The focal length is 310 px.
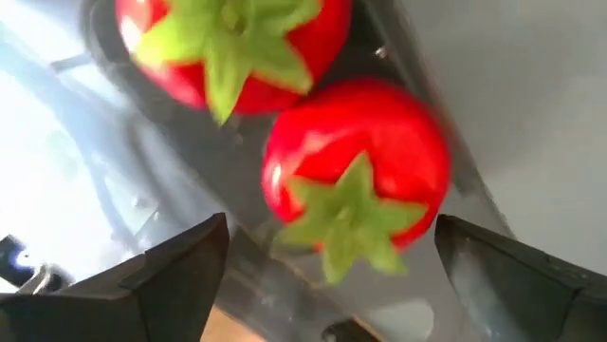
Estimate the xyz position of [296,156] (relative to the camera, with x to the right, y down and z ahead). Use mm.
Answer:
(-4, -7, 117)

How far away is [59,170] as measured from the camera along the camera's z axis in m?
0.210

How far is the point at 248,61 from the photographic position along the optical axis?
96 mm

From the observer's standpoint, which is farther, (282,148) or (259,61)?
(282,148)

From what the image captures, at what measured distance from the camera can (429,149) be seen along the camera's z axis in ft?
0.368

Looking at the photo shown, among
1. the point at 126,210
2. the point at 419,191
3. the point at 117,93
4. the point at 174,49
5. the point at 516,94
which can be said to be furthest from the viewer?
the point at 126,210

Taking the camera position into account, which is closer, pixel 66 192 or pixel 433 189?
pixel 433 189

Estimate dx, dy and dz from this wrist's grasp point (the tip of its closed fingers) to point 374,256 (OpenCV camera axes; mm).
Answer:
(17, 14, 12)

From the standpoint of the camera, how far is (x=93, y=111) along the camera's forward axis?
7.11 inches

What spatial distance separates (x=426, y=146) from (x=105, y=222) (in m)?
0.222

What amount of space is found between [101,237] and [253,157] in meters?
0.147

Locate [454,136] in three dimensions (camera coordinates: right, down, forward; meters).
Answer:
(0.074, -0.019, 0.152)

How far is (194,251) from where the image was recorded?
0.080 metres

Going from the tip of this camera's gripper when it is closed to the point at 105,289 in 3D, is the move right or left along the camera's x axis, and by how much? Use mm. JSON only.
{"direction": "left", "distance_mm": 48}

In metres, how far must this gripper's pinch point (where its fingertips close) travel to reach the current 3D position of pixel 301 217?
0.018

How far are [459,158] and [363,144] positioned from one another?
76 millimetres

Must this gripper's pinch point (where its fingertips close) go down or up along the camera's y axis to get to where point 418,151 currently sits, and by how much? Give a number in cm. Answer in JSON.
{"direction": "up", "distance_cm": 2.7}

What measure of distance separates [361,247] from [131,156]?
0.155 meters

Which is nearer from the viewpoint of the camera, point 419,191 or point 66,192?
point 419,191

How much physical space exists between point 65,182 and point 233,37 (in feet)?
0.642

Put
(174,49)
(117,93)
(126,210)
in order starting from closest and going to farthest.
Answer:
(174,49), (117,93), (126,210)

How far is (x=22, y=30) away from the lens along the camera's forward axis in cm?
16.2

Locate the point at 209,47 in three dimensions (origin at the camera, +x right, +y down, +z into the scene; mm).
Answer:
(-29, -39, 93)

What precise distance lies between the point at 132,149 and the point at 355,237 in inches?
5.89

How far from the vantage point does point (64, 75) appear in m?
0.172

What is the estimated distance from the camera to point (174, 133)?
175 mm

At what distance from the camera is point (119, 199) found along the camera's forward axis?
0.686 ft
